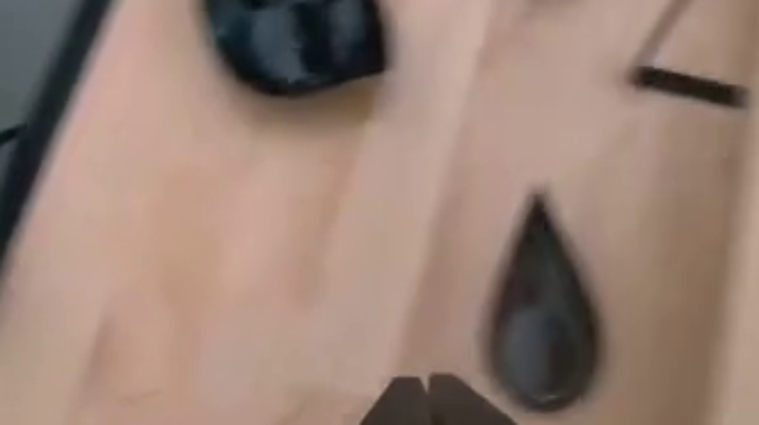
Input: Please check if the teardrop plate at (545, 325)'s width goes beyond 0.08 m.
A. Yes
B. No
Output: B. No
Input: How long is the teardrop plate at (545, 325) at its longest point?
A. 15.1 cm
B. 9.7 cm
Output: B. 9.7 cm
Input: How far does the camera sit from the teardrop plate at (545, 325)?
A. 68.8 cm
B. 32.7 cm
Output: B. 32.7 cm
